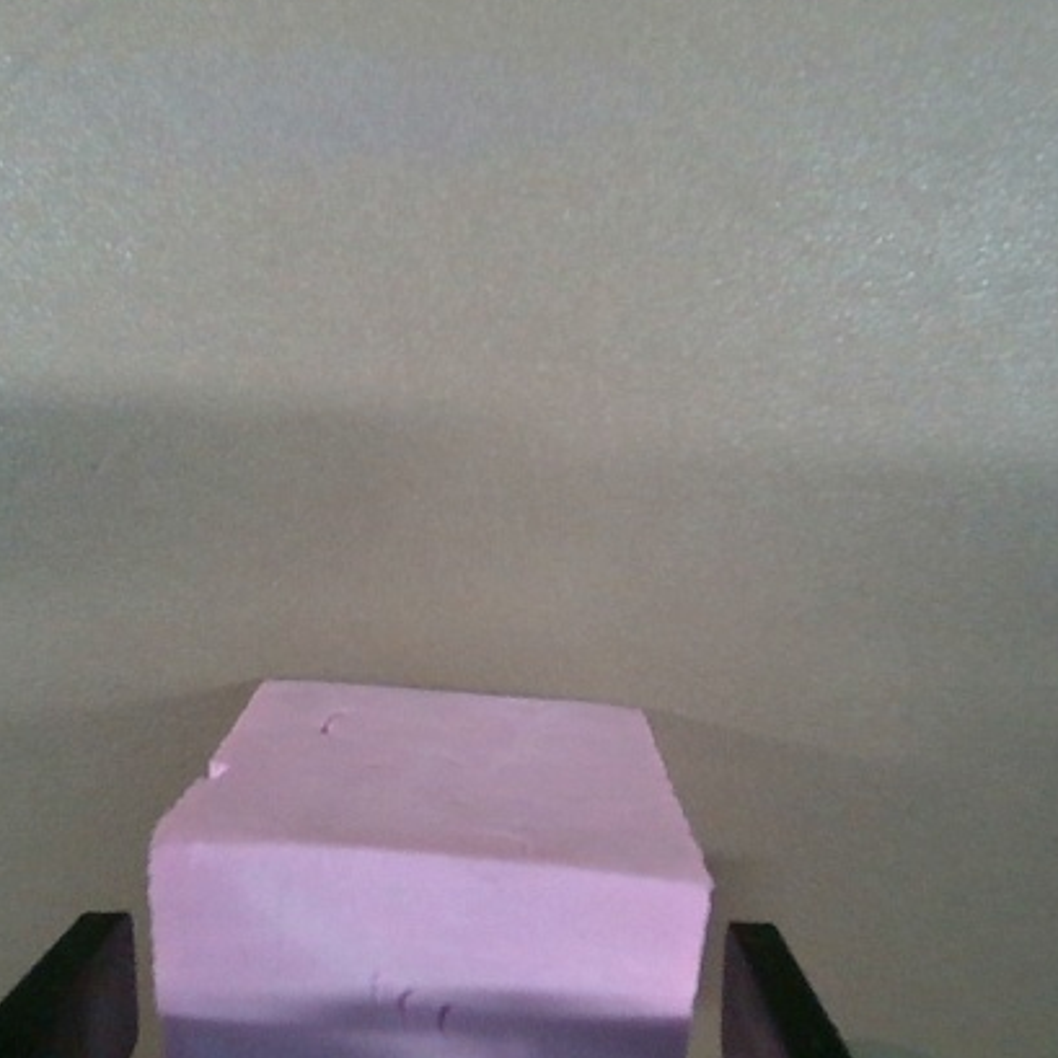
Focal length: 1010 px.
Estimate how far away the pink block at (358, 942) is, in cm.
11.3
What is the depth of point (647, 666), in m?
0.163
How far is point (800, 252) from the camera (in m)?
0.149
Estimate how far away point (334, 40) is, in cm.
14.4
